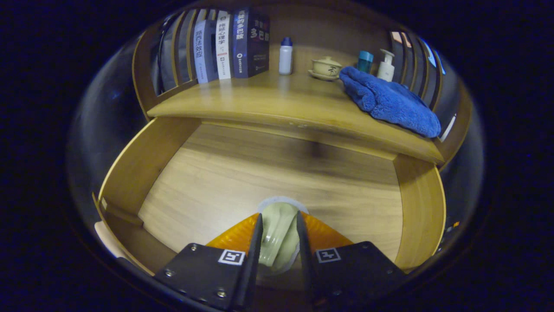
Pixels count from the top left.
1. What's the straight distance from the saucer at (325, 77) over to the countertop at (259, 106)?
23.6 centimetres
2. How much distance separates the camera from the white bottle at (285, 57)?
25.5 centimetres
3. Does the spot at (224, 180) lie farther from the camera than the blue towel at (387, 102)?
yes
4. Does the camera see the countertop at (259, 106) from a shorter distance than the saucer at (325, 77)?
yes
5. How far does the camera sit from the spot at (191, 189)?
19.9 centimetres
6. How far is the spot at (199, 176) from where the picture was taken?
21.8 centimetres
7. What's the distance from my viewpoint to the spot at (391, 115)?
13.3 centimetres
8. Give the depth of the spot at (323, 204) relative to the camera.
19.4 centimetres
